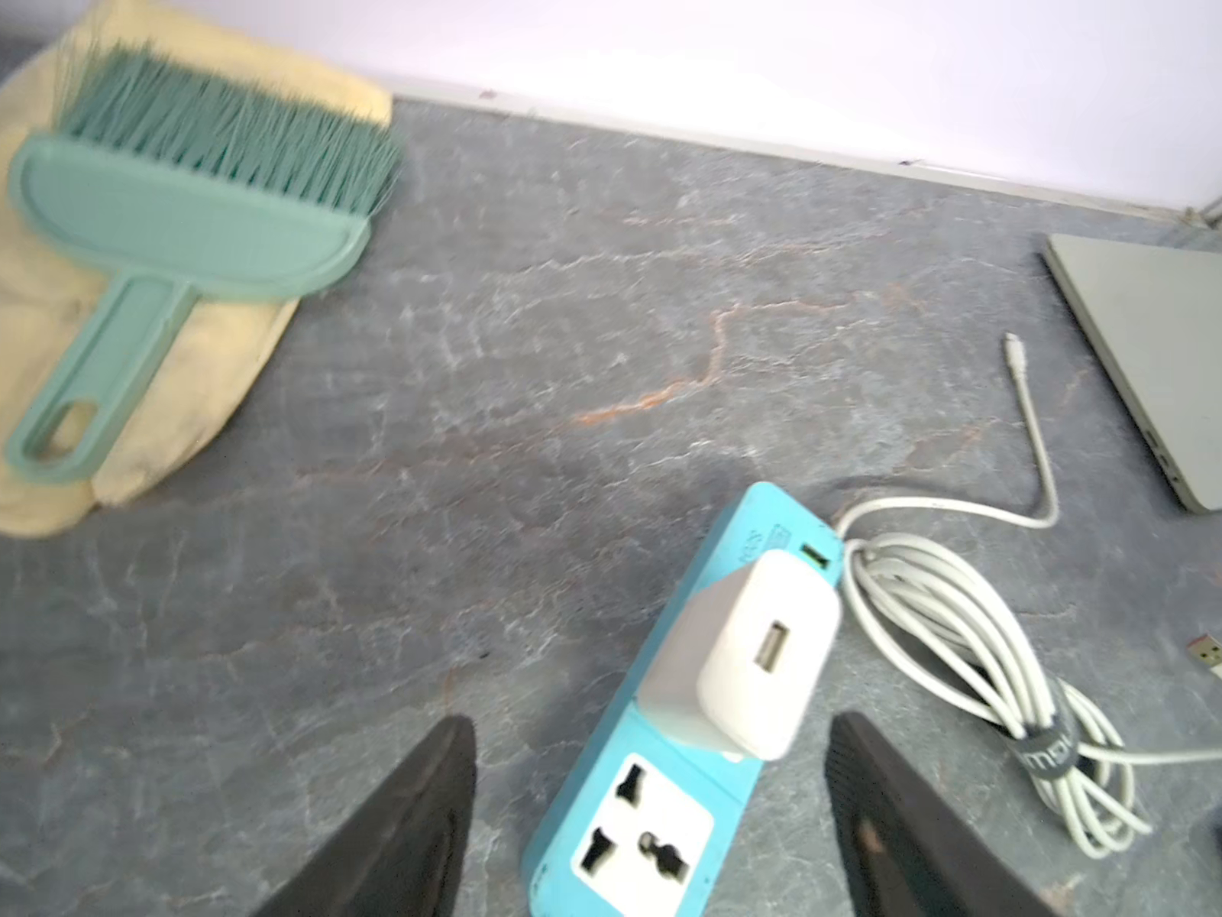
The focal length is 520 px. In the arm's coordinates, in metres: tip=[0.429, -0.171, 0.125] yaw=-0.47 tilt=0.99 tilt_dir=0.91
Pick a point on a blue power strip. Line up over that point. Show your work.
Blue power strip: at (618, 794)
Going straight down, the gripper lands at: (558, 745)
Error right in the image: about 0.015 m
Error up in the image: about -0.012 m
Image right, in the arm's axes = (cos(yaw), sin(yaw)) = (cos(-0.47), sin(-0.47)) = (0.892, -0.453)
Image up, in the arm's axes = (-sin(yaw), cos(yaw)) = (0.453, 0.892)
Move = error right * image right + error up * image up = 0.015 * (0.892, -0.453) + (-0.012) * (0.453, 0.892) = (0.008, -0.017) m
New position = tip + move = (0.429, -0.171) + (0.008, -0.017) = (0.437, -0.188) m
Length of the move = sqrt(0.008^2 + (-0.017)^2) = 0.019 m
Already lined up (within 0.02 m)? 0.019 < 0.02, so yes
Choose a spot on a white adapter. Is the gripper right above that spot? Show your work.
White adapter: at (744, 659)
Going straight down, the gripper lands at: (558, 745)
Error right in the image: about 0.032 m
Error up in the image: about 0.017 m
Image right, in the arm's axes = (cos(yaw), sin(yaw)) = (cos(-0.47), sin(-0.47)) = (0.892, -0.453)
Image up, in the arm's axes = (-sin(yaw), cos(yaw)) = (0.453, 0.892)
Move = error right * image right + error up * image up = 0.032 * (0.892, -0.453) + 0.017 * (0.453, 0.892) = (0.036, 0.001) m
New position = tip + move = (0.429, -0.171) + (0.036, 0.001) = (0.465, -0.170) m
Length of the move = sqrt(0.036^2 + 0.001^2) = 0.036 m
Lined up (within 0.02 m)? 0.036 >= 0.02, so no
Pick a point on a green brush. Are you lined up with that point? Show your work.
Green brush: at (196, 207)
Going straight down, the gripper lands at: (558, 745)
Error right in the image: about -0.165 m
Error up in the image: about 0.184 m
Image right, in the arm's axes = (cos(yaw), sin(yaw)) = (cos(-0.47), sin(-0.47)) = (0.892, -0.453)
Image up, in the arm's axes = (-sin(yaw), cos(yaw)) = (0.453, 0.892)
Move = error right * image right + error up * image up = -0.165 * (0.892, -0.453) + 0.184 * (0.453, 0.892) = (-0.064, 0.239) m
New position = tip + move = (0.429, -0.171) + (-0.064, 0.239) = (0.365, 0.068) m
Length of the move = sqrt((-0.064)^2 + 0.239^2) = 0.247 m
Lined up (within 0.02 m)? 0.247 >= 0.02, so no
